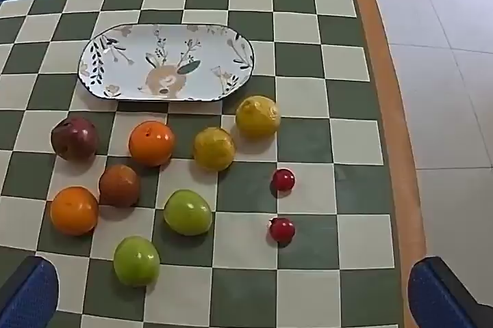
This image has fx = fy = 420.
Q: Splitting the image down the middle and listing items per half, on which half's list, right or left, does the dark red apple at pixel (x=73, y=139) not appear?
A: right
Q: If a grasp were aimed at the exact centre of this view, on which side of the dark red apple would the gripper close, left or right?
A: right
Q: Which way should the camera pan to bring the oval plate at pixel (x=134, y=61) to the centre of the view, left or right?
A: left
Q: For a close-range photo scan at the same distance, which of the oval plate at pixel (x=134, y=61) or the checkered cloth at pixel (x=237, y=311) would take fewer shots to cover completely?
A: the oval plate
